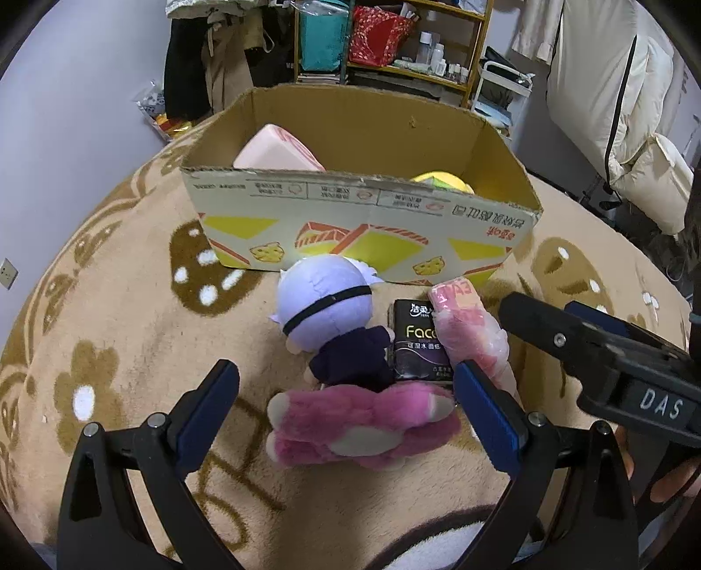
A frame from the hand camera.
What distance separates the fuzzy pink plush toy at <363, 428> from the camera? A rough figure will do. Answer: It's 13 cm away.
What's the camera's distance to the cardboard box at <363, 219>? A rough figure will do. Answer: Close to 17 cm.
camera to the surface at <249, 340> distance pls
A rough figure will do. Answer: The camera is 20 cm from the surface at <249, 340>.
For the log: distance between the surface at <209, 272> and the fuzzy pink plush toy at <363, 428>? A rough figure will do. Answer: That's roughly 18 cm.
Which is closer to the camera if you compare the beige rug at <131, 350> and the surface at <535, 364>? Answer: Going with the beige rug at <131, 350>.
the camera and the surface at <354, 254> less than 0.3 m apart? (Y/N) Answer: Y.
